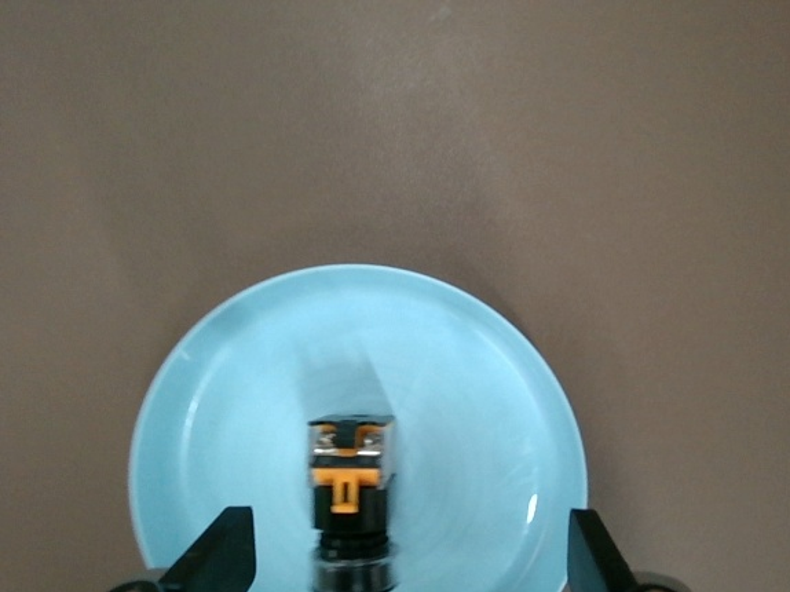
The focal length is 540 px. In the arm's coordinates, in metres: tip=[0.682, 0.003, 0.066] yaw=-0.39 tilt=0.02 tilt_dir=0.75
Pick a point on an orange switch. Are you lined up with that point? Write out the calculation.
Orange switch: pixel (354, 507)
Where the gripper would land: (419, 470)
Gap right in the picture ≈ -0.024 m
Gap up in the picture ≈ -0.003 m
Picture right, in the arm's axes = (cos(yaw), sin(yaw)) = (cos(-0.39), sin(-0.39)) = (0.925, -0.380)
Picture up, in the arm's axes = (-sin(yaw), cos(yaw)) = (0.380, 0.925)
Move = gap right × picture right + gap up × picture up = -0.024 × (0.925, -0.380) + (-0.003) × (0.380, 0.925) = (-0.023, 0.006) m
Goal = tip + move = (0.682, 0.003) + (-0.023, 0.006) = (0.659, 0.009) m
Length of the move = √((-0.023)² + 0.006²) = 0.024 m
Lined up (within 0.02 m)? 0.024 ≥ 0.02, so no
